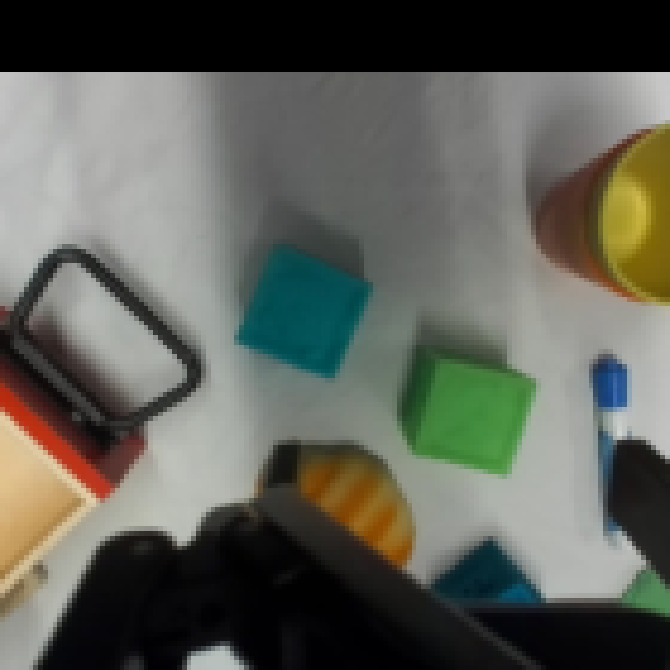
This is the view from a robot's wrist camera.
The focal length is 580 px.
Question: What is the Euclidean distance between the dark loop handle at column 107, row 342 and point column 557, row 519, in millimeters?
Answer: 313

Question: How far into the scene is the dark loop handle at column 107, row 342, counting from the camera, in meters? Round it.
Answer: 0.35

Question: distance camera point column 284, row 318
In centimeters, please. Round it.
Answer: 31

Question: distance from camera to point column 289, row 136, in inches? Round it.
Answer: 14

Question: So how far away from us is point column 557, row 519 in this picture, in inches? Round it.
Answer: 15

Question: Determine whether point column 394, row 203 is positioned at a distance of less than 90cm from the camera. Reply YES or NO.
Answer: YES.

